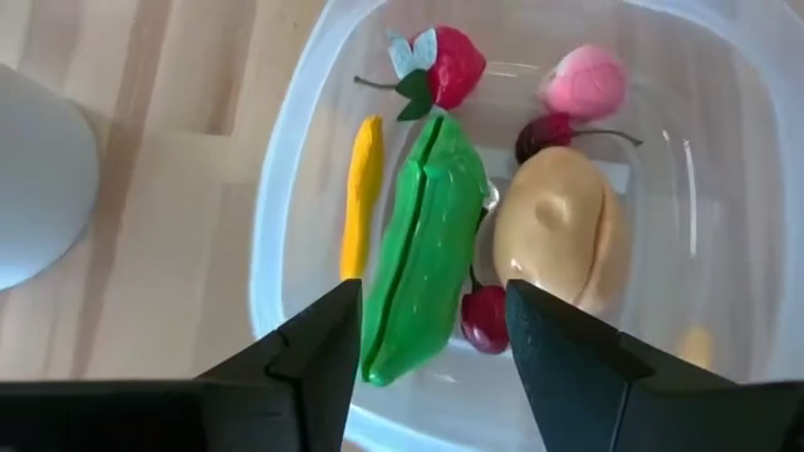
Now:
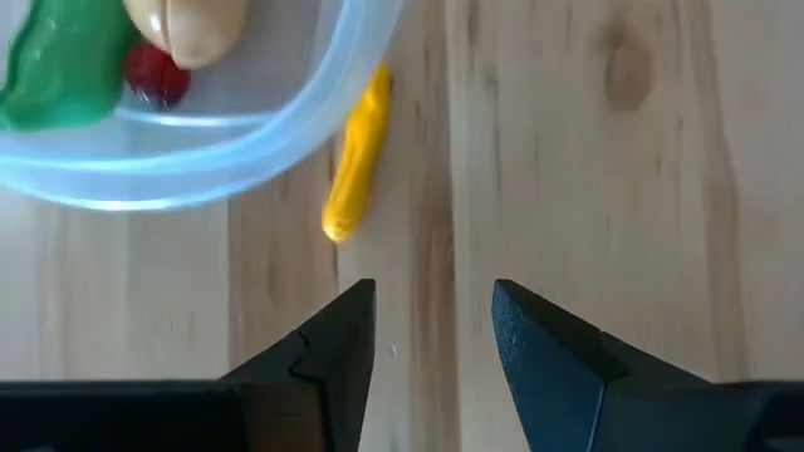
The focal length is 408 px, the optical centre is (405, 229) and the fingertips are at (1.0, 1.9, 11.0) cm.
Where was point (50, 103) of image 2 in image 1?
[408, 348]
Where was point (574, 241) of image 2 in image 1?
out of view
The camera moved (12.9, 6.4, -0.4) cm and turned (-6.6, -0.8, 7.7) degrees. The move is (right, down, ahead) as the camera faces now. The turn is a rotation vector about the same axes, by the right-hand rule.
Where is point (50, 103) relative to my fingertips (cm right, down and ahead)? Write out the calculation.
Same point in image 1: (408, 348)
Lens distortion: small
Corrected for the turn = (408, 348) rotated by (6.6, 0.8, -7.7) degrees = (426, 297)
Shift in x = 426 - 50 = 376 px
Pixels from centre = 426 - 405 = 21 px
Depth = (focal length * move right - pixels from centre * move ahead) / shift = (408 * 12.9 - 21 * (-0.4)) / 376 = (5263.2 - (-8.4)) / 376 = 5271.6 / 376 = 14.0 cm
Right of the camera = (x - centre x) * depth / focal length = (50 - 405) * 14.0 / 408 = -12.2 cm
Down from the camera = (y - centre y) * depth / focal length = (103 - 229) * 14.0 / 408 = -4.3 cm
From the fingertips = (right, down, depth) - fingertips = (-12.2, -4.3, 14.0) - (1.0, 1.9, 11.0) = (-13.2, -6.2, 3.0) cm
Would the fingertips close on that exact spot? no
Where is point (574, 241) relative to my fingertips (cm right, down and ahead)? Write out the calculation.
Same point in image 1: out of view, so can't triangulate
Depth ~ 15.0 cm
Right of the camera = (x - centre x) * depth / focal length = (574 - 405) * 15.0 / 408 = 6.2 cm
Down from the camera = (y - centre y) * depth / focal length = (241 - 229) * 15.0 / 408 = 0.4 cm
From the fingertips = (right, down, depth) - fingertips = (6.2, 0.4, 15.0) - (1.0, 1.9, 11.0) = (5.2, -1.5, 4.0) cm
Would the fingertips close on that exact spot? no
